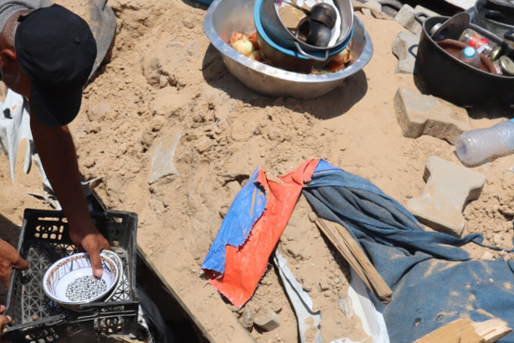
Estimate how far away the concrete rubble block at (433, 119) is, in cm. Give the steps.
Edges: (394, 101), (472, 129)
Actual span ≈ 40.2 cm
Span in pixels = √((472 - 394)² + (129 - 101)²) = 83 px
Focal length ≈ 660 px
Distance from the camera = focal length × actual span / span in pixels = 660 × 40.2 / 83 = 319.7 cm
